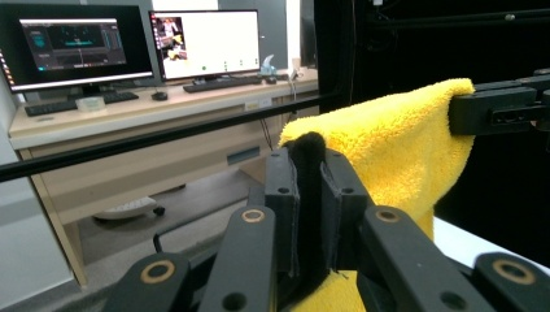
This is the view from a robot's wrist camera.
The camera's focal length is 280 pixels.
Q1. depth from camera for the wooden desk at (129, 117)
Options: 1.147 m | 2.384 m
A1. 1.147 m

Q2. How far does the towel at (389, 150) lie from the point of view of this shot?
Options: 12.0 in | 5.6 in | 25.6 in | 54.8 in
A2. 5.6 in

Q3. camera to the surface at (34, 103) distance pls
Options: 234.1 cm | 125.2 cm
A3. 125.2 cm

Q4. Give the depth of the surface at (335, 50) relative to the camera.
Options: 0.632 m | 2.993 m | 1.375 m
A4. 1.375 m

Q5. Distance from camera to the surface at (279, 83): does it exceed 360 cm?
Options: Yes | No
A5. No

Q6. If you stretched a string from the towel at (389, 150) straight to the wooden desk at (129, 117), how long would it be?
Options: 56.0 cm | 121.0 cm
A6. 121.0 cm

